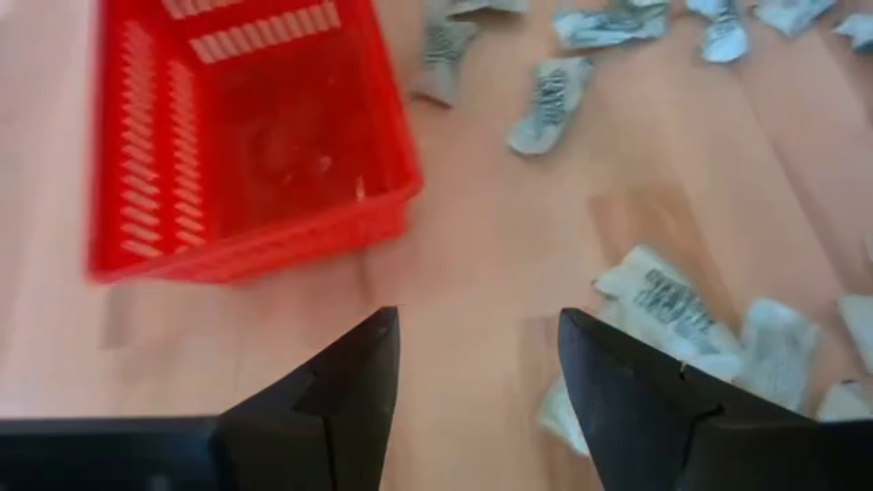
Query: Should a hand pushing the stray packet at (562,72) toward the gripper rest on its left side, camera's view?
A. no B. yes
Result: A. no
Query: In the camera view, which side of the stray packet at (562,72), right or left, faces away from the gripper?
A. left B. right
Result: B. right
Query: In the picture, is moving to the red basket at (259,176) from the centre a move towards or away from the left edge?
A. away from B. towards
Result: B. towards
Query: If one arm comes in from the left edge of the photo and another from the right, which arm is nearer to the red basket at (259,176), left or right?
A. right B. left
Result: B. left
